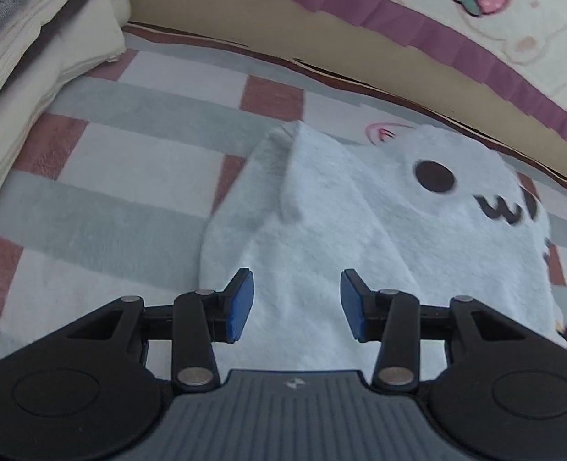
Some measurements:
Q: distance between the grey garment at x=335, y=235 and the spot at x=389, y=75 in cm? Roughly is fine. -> about 30 cm
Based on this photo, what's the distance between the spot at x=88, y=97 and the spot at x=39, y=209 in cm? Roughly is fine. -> about 13 cm
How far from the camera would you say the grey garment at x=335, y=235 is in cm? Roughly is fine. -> about 22 cm
